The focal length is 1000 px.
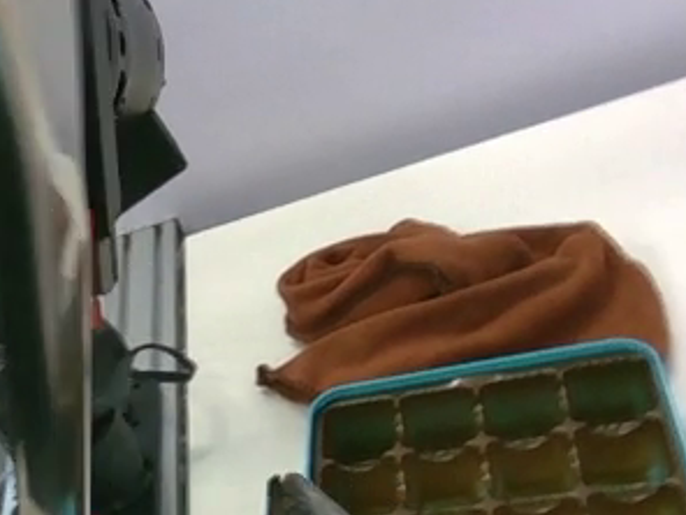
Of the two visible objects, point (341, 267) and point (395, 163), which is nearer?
point (341, 267)

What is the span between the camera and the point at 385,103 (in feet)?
2.821

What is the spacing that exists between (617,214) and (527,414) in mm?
229

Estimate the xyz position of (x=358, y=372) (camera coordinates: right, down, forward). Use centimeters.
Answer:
(0.7, 7.1, 62.7)

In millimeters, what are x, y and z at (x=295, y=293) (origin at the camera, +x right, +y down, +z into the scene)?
(-34, 24, 681)

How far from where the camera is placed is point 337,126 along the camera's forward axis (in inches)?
34.01

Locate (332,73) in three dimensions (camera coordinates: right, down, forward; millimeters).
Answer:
(-13, -145, 837)

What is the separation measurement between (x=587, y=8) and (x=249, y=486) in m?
0.462

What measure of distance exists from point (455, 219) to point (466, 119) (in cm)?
13.3

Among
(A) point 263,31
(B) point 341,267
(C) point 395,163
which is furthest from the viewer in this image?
(C) point 395,163

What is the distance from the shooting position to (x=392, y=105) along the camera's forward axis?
0.860 metres

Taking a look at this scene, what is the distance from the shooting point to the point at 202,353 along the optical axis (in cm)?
72.7

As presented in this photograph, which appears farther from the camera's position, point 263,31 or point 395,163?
point 395,163

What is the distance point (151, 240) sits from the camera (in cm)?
86.9

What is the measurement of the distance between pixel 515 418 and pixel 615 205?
0.798ft

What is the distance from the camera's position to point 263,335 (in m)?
0.726

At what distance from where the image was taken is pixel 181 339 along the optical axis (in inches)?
29.57

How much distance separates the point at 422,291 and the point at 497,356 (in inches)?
2.40

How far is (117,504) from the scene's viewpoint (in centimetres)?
61.0

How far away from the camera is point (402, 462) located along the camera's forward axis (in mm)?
538

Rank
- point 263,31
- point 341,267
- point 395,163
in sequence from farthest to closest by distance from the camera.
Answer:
point 395,163 > point 263,31 > point 341,267

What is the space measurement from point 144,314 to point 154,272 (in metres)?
0.056
